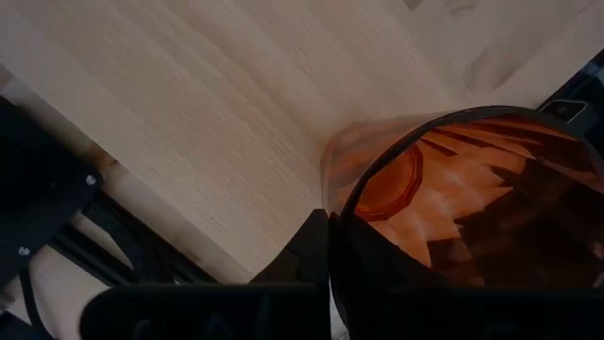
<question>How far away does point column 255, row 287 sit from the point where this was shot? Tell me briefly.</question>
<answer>Close to 0.036 m.</answer>
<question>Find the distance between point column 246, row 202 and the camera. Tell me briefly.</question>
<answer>About 0.203 m from the camera.</answer>
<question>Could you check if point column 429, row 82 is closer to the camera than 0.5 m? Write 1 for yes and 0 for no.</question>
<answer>1</answer>
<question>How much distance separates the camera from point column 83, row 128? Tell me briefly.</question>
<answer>It's roughly 0.183 m from the lens.</answer>
